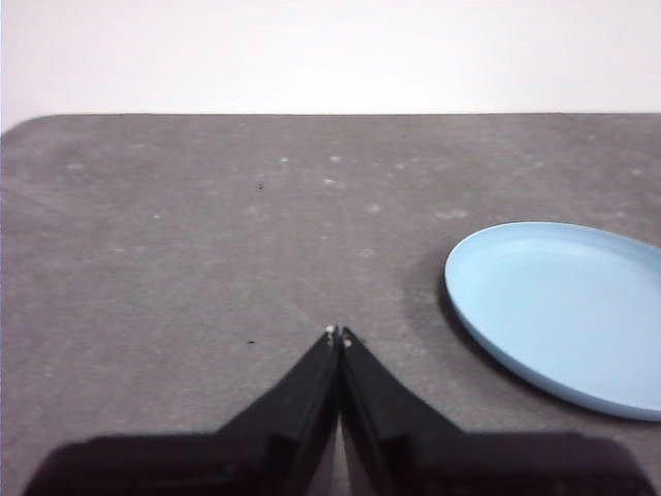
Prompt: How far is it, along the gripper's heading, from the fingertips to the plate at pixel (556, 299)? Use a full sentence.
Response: The along-axis distance from the fingertips to the plate at pixel (556, 299) works out to 7.8 in.

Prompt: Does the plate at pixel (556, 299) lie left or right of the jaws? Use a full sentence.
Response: In the photo, the plate at pixel (556, 299) is found to the right of the gripper.

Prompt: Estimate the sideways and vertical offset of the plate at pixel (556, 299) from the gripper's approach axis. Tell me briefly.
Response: Move the gripper 6.3 in right and 3.4 in down.

